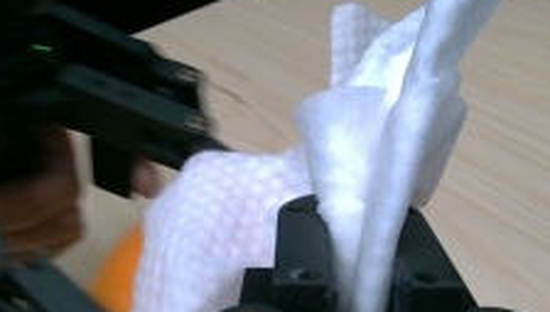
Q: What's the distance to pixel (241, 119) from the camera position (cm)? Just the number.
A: 41.3
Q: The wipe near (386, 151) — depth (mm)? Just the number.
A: 89
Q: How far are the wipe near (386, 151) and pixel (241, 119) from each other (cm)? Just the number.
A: 32.8
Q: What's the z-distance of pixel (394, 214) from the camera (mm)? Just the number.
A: 84
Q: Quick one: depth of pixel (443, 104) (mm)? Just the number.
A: 91
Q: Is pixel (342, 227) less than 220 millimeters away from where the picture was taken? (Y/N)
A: Y.
